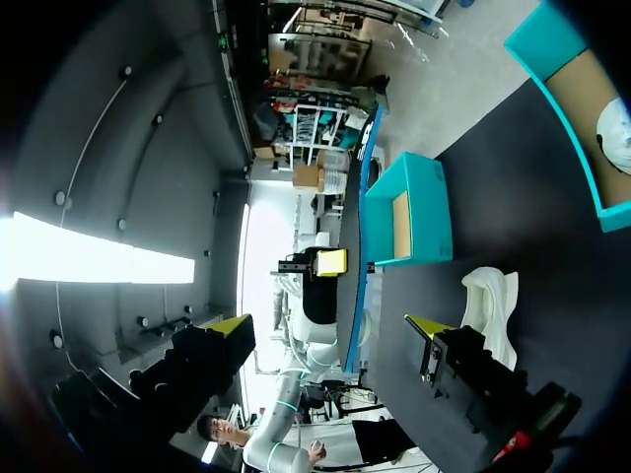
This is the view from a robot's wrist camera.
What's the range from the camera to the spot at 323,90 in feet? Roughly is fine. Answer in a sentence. From where the picture was taken, the spot at 323,90 is about 8 ft away.
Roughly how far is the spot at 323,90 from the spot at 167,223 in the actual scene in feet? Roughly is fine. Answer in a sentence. The distance from the spot at 323,90 to the spot at 167,223 is 11 ft.
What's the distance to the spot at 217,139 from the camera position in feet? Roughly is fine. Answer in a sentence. Along the camera's viewing axis, the spot at 217,139 is 11 ft out.
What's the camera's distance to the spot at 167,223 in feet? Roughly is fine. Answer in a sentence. In this image, the depth of the spot at 167,223 is roughly 9 ft.
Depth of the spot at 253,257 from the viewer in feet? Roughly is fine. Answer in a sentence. The camera is separated from the spot at 253,257 by 16 ft.
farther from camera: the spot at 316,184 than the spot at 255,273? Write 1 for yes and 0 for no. 0
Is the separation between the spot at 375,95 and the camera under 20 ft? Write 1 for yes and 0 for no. 1
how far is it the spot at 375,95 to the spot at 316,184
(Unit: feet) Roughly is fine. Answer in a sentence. A string stretched from the spot at 375,95 to the spot at 316,184 would measure 6 ft.
